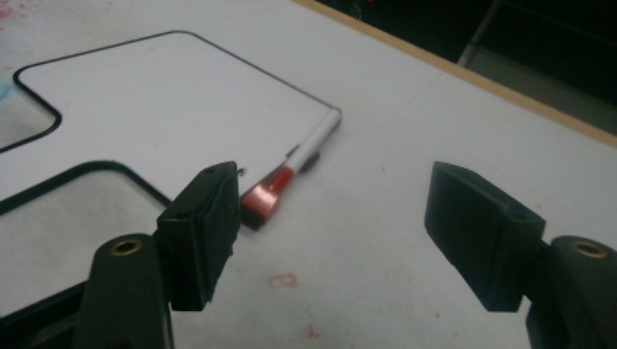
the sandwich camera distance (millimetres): not in view
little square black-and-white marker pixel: little square black-and-white marker not found
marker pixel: (294,169)
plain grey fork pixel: not in the image
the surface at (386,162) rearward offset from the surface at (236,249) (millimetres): 76
